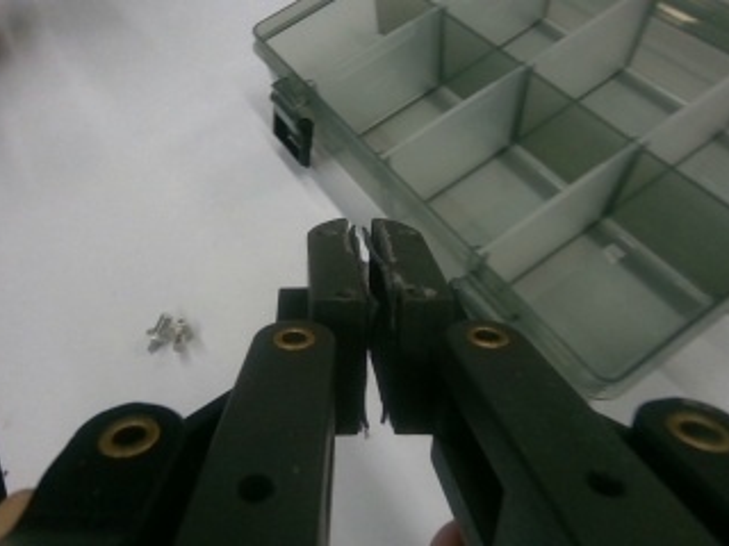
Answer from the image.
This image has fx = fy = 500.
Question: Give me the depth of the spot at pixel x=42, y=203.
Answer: 24.3 cm.

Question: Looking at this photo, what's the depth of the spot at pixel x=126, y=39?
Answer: 29.3 cm.

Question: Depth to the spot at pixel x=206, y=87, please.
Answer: 26.0 cm.

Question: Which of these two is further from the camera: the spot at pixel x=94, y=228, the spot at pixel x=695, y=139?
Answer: The spot at pixel x=94, y=228.

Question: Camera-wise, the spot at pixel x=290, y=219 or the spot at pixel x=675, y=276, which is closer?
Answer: The spot at pixel x=675, y=276.

